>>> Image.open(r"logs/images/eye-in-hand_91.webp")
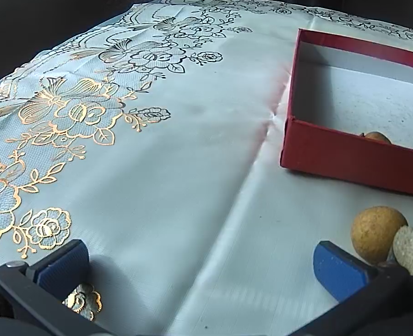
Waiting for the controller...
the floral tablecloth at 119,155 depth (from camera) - 21.1 cm
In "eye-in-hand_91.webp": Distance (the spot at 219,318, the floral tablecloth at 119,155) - 12.2 cm
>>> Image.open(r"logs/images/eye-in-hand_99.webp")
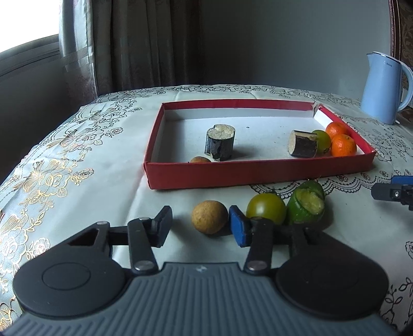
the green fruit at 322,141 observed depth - 23.2 cm
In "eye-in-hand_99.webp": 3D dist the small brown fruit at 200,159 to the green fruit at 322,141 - 17.8 cm
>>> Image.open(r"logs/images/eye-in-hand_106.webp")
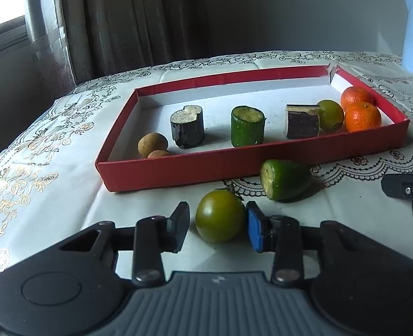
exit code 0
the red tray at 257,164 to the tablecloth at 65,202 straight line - 18.5 cm
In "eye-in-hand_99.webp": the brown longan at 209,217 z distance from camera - 14.2 cm
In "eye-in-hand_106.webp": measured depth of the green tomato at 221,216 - 14.1 cm
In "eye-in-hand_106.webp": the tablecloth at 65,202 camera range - 20.4 cm
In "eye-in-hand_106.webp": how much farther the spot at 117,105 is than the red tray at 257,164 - 19.6 cm
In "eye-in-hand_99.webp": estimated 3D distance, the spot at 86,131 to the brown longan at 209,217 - 31.4 cm
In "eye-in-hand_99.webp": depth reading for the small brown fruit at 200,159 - 19.3 cm
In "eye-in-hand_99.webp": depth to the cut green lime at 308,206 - 13.3 cm
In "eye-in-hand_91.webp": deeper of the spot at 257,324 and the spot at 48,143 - The spot at 48,143
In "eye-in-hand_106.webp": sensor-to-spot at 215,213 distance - 14.2 cm
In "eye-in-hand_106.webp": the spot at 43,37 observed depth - 52.3 cm
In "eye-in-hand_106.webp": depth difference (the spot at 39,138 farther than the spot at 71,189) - 11.3 cm
